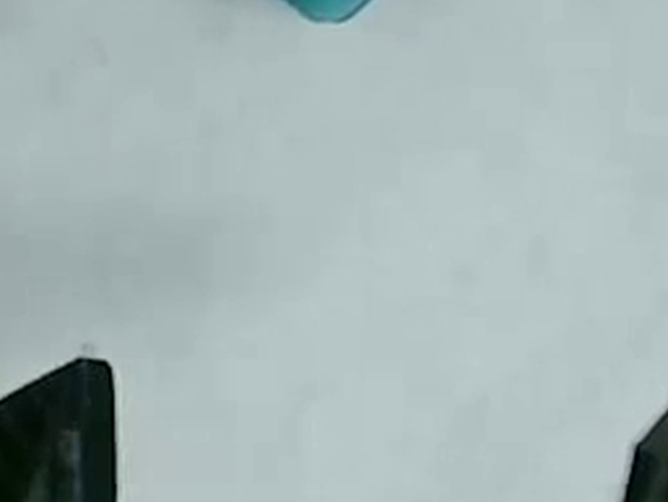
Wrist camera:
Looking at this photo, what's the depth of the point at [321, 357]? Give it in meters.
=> It's roughly 0.185 meters from the lens.
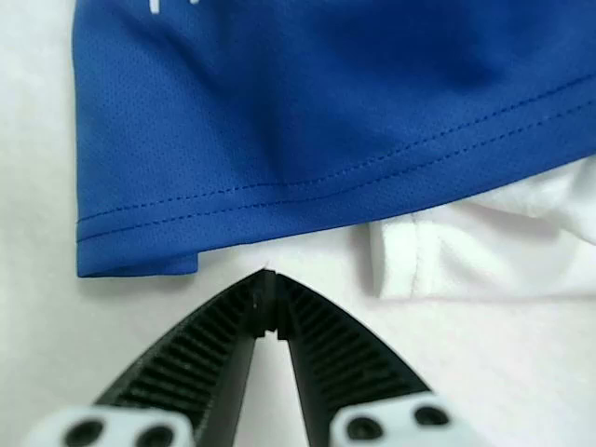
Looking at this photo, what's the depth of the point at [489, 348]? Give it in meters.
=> It's roughly 0.134 meters from the lens.
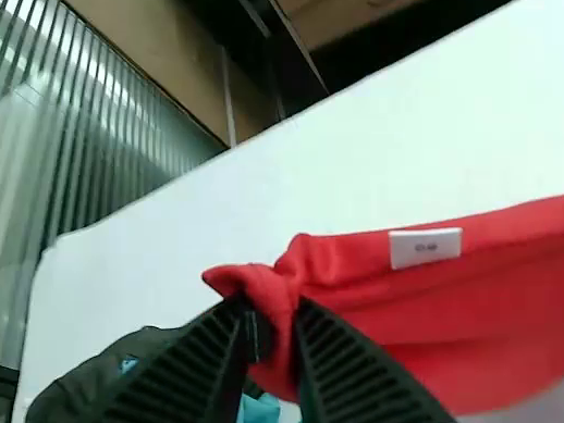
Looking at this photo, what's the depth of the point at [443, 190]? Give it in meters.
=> It's roughly 0.430 meters from the lens.
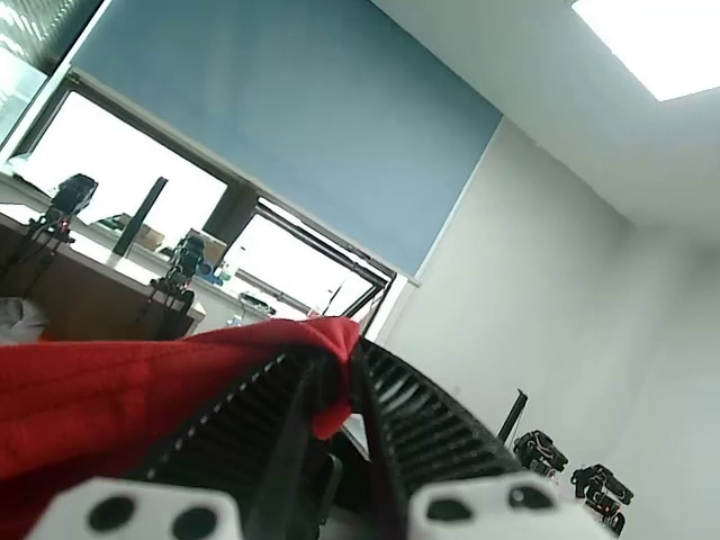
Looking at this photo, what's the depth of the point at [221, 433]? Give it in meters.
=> It's roughly 0.092 meters from the lens.
